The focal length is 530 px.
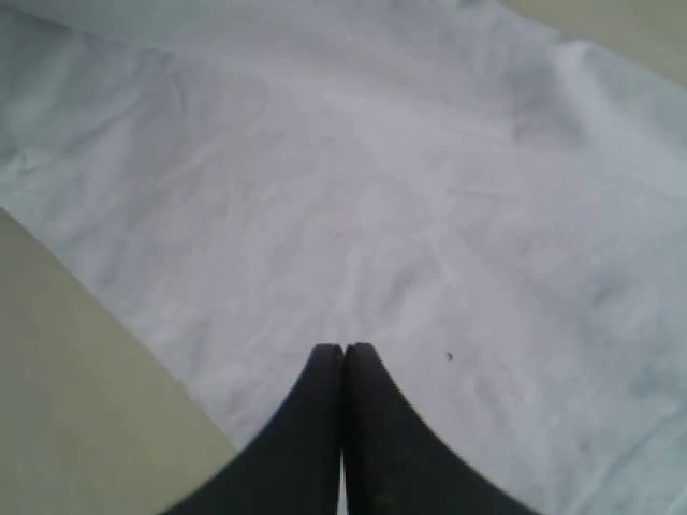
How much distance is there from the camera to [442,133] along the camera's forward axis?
0.225 meters

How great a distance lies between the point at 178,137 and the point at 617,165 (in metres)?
0.181

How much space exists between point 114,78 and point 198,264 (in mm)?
88

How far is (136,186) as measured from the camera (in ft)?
0.743

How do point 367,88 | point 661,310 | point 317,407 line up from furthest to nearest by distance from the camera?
point 367,88 → point 661,310 → point 317,407

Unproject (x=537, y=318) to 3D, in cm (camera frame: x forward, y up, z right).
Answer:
(21.2, -3.2, 7.8)

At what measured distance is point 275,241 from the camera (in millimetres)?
225

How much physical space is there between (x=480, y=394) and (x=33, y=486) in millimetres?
197

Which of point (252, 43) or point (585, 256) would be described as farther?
point (252, 43)

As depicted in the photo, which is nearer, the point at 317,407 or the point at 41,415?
the point at 317,407

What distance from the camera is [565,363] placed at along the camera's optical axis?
208 mm

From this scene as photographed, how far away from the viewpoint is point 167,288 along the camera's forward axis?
0.751 feet

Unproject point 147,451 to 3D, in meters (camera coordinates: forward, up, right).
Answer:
(0.228, -0.091, -0.083)

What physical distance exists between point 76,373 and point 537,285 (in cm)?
20.1

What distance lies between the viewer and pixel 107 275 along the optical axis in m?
0.228

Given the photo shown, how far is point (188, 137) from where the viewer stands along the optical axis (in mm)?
228

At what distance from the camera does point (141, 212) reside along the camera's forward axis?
224mm

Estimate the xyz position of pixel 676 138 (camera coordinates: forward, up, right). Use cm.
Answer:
(21.2, 3.9, 13.3)

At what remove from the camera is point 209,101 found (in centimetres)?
23.3

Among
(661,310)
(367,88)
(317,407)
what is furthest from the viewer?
(367,88)

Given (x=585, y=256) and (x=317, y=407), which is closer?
(x=317, y=407)

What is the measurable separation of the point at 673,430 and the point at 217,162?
20.8 cm

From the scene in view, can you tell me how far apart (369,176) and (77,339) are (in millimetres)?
148
